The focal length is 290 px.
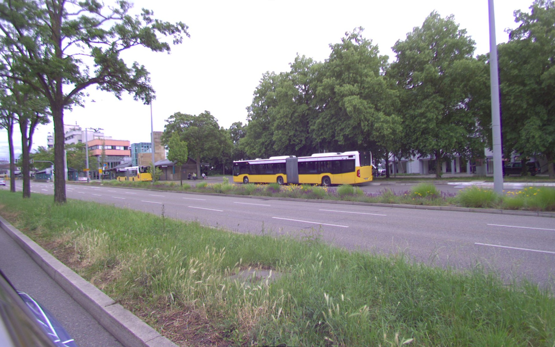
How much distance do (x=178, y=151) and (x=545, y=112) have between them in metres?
32.7

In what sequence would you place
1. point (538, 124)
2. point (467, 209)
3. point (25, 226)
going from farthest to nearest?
1. point (538, 124)
2. point (467, 209)
3. point (25, 226)

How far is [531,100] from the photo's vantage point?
2342 centimetres

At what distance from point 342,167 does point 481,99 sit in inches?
555

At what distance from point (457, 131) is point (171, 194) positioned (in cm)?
2634

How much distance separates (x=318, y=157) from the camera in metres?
27.2

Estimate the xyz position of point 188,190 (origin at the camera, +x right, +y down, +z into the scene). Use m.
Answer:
(-7.83, 1.64, 26.76)

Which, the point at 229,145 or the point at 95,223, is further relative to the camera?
the point at 229,145

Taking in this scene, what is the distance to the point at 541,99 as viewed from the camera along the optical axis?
2385 centimetres

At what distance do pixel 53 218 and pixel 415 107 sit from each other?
1136 inches

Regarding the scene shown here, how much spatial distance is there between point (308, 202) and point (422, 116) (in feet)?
55.3

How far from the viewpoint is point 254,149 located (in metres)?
39.1

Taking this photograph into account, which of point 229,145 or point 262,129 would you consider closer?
point 262,129

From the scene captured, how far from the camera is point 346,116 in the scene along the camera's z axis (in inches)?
1158

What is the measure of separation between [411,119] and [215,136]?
3287cm

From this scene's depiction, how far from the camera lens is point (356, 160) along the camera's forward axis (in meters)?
24.4

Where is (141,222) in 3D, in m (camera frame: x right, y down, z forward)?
(-3.71, 1.36, 8.15)

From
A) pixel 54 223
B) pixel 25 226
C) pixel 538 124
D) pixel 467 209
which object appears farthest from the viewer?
pixel 538 124

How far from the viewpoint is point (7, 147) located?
24.6 metres

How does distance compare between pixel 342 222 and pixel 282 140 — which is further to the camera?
pixel 282 140

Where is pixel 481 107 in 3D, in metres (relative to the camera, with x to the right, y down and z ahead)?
(18.86, -5.70, 26.14)

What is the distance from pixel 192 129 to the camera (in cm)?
4978

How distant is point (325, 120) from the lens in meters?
28.8
